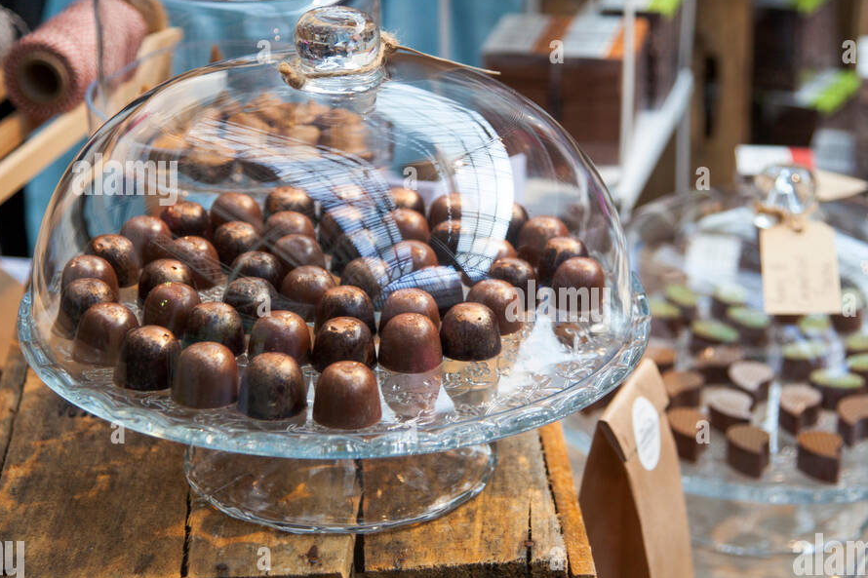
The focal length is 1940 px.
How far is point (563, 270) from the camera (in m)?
0.94
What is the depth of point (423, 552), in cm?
90.4
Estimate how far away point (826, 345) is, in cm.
124.5
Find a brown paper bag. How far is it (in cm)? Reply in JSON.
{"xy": [641, 563], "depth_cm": 101.6}
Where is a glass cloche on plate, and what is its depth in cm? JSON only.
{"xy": [334, 275], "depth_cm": 91.7}
